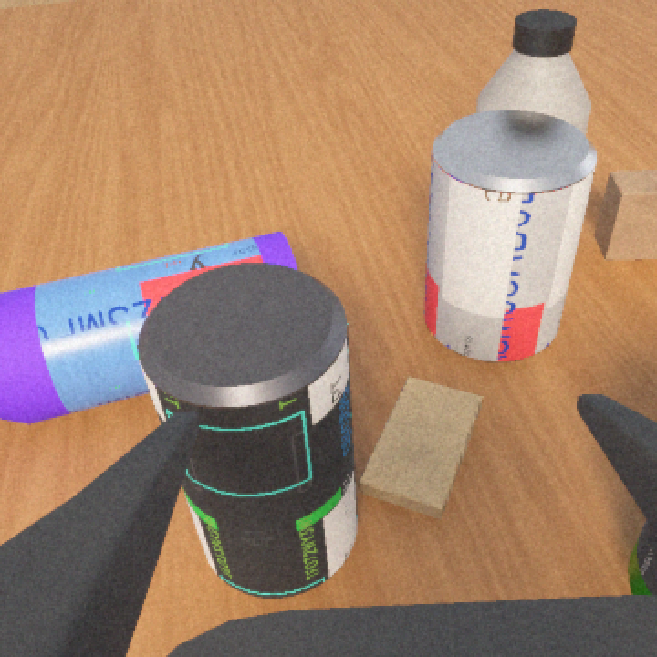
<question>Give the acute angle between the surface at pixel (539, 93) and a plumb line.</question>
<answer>32 deg.</answer>
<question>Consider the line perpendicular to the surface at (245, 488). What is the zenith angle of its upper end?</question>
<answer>90 deg.</answer>
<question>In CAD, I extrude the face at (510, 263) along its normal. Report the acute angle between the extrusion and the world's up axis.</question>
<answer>90 deg.</answer>
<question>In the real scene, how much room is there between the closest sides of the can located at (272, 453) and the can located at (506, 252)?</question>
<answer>10.0 centimeters.</answer>
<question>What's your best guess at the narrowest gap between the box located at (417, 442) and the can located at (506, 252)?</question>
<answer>2.7 centimeters.</answer>
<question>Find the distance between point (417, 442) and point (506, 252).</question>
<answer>9.6 centimeters.</answer>
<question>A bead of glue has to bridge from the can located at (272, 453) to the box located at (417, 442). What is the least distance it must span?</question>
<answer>0.5 centimeters.</answer>
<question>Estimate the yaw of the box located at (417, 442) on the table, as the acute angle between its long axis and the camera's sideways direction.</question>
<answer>66 deg.</answer>
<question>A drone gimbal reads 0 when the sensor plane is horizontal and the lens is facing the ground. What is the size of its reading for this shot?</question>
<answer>48 deg.</answer>
